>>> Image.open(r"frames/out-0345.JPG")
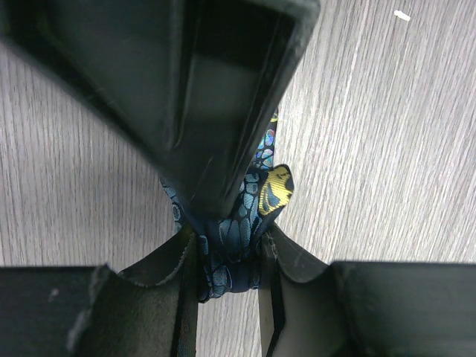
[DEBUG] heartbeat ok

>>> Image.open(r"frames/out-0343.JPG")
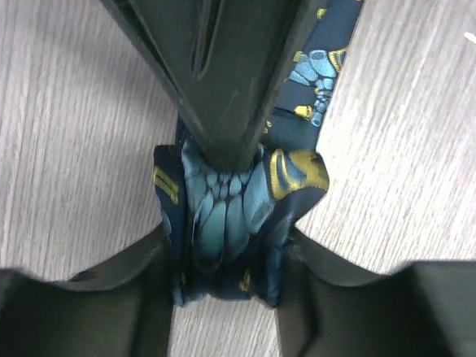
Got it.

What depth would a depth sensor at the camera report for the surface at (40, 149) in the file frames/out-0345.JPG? The estimated depth of the surface at (40, 149) in the file frames/out-0345.JPG from the camera is 0.136 metres.
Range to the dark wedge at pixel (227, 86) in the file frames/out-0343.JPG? The camera is separated from the dark wedge at pixel (227, 86) in the file frames/out-0343.JPG by 0.087 metres.
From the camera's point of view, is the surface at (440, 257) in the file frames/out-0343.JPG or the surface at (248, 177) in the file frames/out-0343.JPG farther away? Comparing how far the surface at (248, 177) in the file frames/out-0343.JPG and the surface at (440, 257) in the file frames/out-0343.JPG are from the camera, the farther is the surface at (440, 257) in the file frames/out-0343.JPG.
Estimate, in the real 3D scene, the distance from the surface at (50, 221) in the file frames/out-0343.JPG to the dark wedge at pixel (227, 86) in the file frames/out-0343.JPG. The real-world distance between the surface at (50, 221) in the file frames/out-0343.JPG and the dark wedge at pixel (227, 86) in the file frames/out-0343.JPG is approximately 0.118 metres.
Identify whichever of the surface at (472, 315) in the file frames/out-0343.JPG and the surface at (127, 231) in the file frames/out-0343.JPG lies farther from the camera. Depth comparison of the surface at (472, 315) in the file frames/out-0343.JPG and the surface at (127, 231) in the file frames/out-0343.JPG: the farther is the surface at (127, 231) in the file frames/out-0343.JPG.
